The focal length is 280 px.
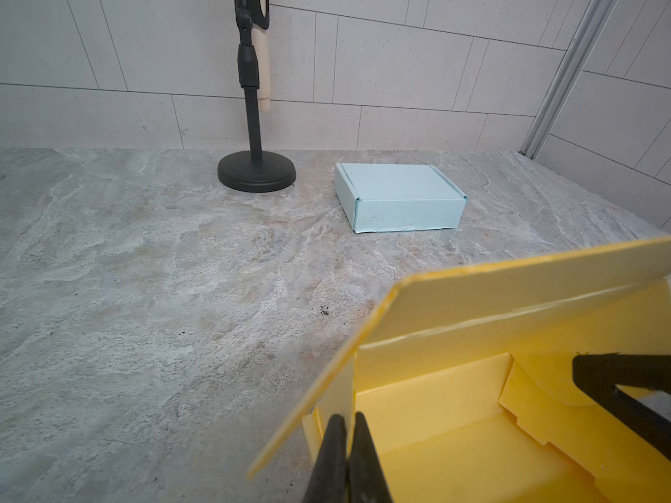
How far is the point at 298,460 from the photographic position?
16.4 cm

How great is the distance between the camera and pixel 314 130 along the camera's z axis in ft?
1.895

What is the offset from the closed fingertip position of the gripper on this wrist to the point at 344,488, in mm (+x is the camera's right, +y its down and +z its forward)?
(-1, -4, -28)

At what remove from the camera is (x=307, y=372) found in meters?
0.208

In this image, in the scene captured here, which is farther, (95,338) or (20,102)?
(20,102)

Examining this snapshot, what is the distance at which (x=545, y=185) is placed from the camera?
547 millimetres

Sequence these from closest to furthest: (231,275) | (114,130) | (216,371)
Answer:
1. (216,371)
2. (231,275)
3. (114,130)

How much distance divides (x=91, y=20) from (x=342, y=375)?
58.7 centimetres

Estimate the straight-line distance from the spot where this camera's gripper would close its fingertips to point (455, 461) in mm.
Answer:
126

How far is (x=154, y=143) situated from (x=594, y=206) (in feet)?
2.603

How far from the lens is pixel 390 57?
1.792ft

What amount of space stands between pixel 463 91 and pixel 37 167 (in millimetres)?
746

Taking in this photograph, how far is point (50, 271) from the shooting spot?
0.866 ft

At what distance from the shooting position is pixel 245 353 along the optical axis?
216 mm

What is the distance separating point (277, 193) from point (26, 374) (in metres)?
0.297

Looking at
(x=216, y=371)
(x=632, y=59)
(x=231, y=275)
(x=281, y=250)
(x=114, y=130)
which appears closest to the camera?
(x=216, y=371)

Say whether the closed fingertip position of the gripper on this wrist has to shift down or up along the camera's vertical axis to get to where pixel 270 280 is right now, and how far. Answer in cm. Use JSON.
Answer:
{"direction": "up", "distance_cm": 2.9}

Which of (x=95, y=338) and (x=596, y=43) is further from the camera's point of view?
(x=596, y=43)

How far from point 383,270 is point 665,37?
67.5 cm

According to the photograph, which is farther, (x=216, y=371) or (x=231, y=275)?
(x=231, y=275)

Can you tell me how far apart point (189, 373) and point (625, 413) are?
0.797 ft

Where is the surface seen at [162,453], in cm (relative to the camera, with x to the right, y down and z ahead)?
(-10.1, 11.0, 16.3)

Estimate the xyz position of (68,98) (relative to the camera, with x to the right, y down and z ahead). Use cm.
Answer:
(-40.6, -21.8, 45.9)

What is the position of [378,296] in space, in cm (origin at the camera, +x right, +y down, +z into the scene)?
(4.2, 4.3, 27.5)

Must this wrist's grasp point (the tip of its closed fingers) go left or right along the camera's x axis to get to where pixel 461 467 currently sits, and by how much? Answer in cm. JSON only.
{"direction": "right", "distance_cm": 7.6}

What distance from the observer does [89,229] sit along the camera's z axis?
1.034ft

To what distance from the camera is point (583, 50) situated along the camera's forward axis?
0.605 metres
